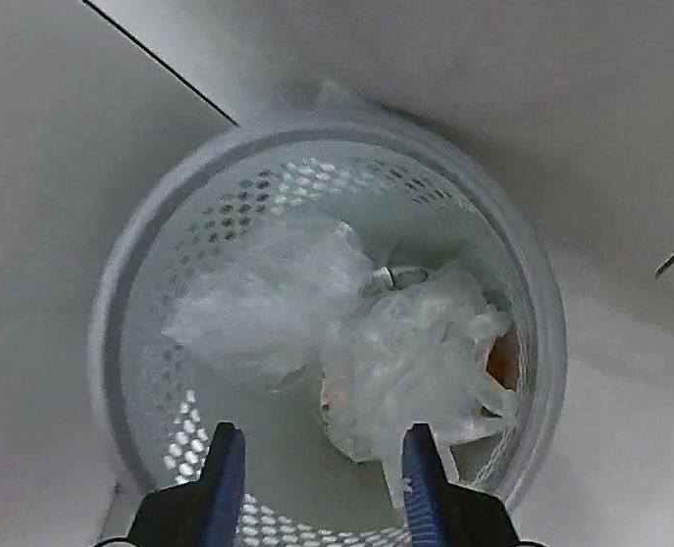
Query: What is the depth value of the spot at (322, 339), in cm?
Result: About 43.5 cm
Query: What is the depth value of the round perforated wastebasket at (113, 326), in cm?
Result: About 33.6 cm
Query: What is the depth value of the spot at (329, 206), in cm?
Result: About 40.0 cm
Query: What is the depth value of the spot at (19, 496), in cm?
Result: About 40.7 cm
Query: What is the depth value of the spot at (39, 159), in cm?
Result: About 32.9 cm
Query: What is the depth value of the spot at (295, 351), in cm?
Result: About 44.0 cm
